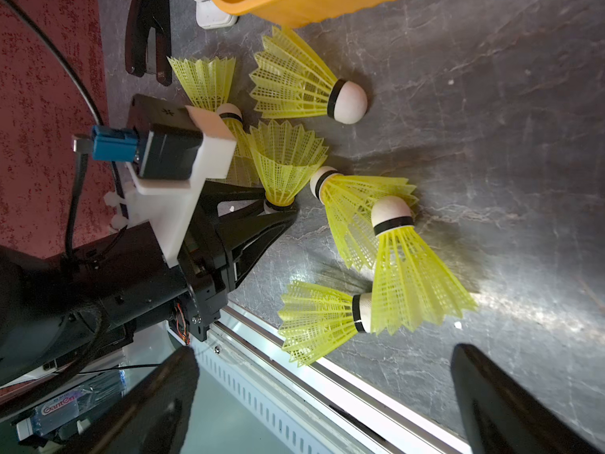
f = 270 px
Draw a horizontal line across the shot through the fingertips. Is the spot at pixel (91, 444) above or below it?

Below.

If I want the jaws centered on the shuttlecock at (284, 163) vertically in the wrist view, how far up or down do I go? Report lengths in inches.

0.9 inches up.

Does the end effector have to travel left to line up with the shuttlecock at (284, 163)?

Yes.

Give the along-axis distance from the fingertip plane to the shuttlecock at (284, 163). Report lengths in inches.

5.6 inches.

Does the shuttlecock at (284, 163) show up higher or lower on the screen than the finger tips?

Higher.

